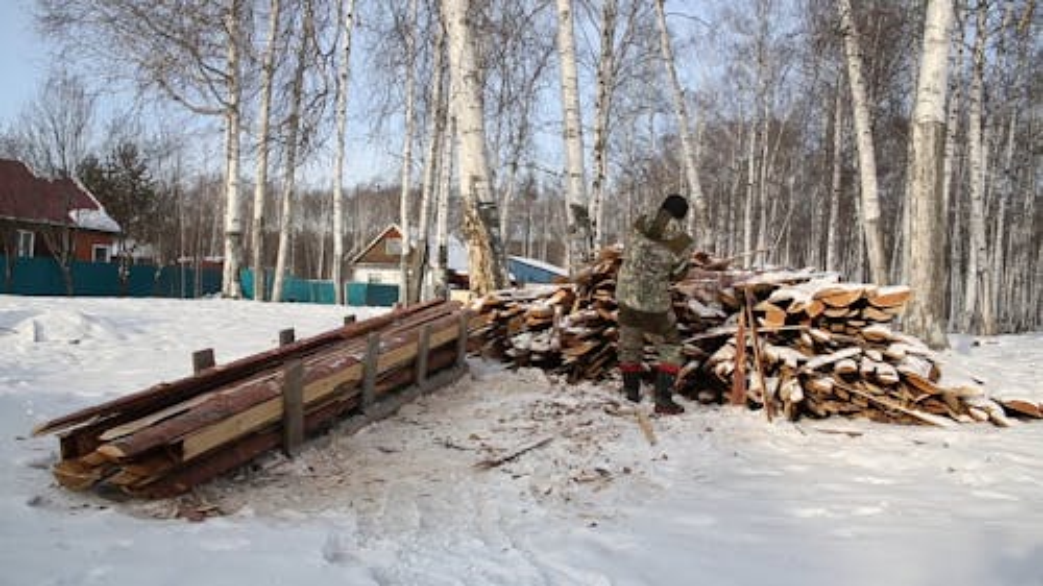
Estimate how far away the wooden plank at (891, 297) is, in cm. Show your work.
Edge pixels: (866, 297), (910, 295)
Real size ≈ 33.2 cm
Size in the image = √((910 - 866)² + (297 - 295)²) = 44 px
Focal length ≈ 680 px
Depth = focal length · real size / size in the image = 680 · 33.2 / 44 = 513.1 cm
